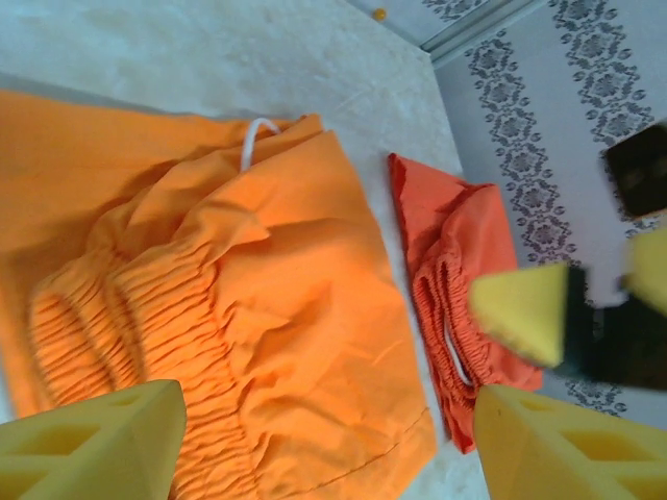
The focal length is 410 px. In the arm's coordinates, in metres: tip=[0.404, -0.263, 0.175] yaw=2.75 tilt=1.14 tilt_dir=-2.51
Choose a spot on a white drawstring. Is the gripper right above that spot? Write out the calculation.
White drawstring: pixel (248, 143)
Spot straight below the gripper: (110, 418)
Gap right in the picture ≈ 0.053 m
Gap up in the picture ≈ 0.176 m
Picture right, in the arm's axes = (cos(yaw), sin(yaw)) = (cos(2.75), sin(2.75)) = (-0.924, 0.382)
Picture up, in the arm's axes = (-sin(yaw), cos(yaw)) = (-0.382, -0.924)
Move = gap right × picture right + gap up × picture up = 0.053 × (-0.924, 0.382) + 0.176 × (-0.382, -0.924) = (-0.116, -0.142) m
Target = tip + move = (0.404, -0.263) + (-0.116, -0.142) = (0.288, -0.405) m
Distance to move = √((-0.116)² + (-0.142)²) = 0.183 m
Lined up (within 0.02 m)? 0.183 ≥ 0.02, so no
